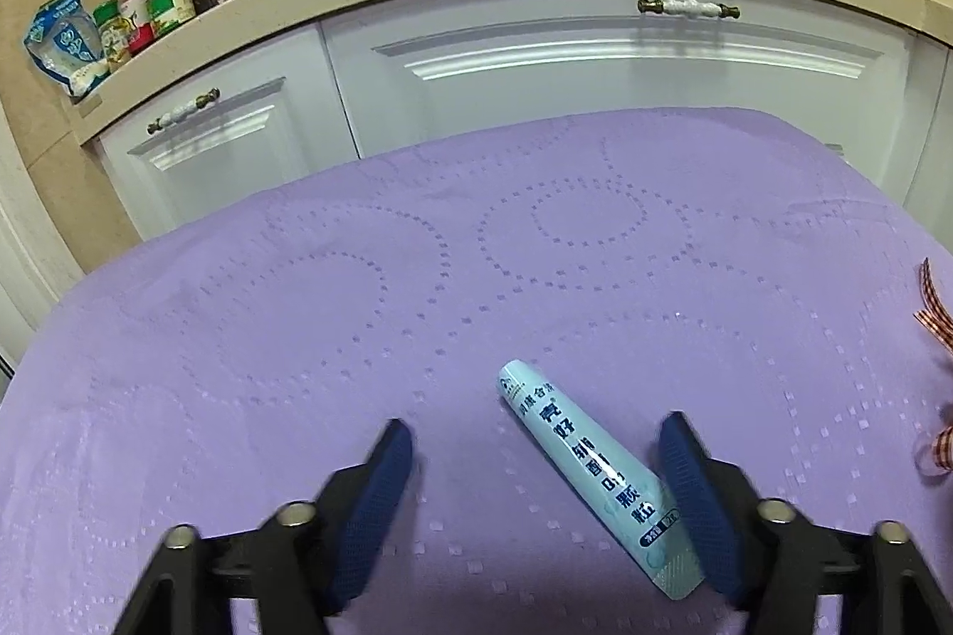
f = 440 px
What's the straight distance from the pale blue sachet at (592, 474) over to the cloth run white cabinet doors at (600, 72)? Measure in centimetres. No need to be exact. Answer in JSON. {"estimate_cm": 45}
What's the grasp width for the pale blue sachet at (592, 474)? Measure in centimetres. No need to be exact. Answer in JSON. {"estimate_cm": 2}
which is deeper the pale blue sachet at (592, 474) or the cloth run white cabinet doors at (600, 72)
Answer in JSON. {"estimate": "cloth run white cabinet doors"}
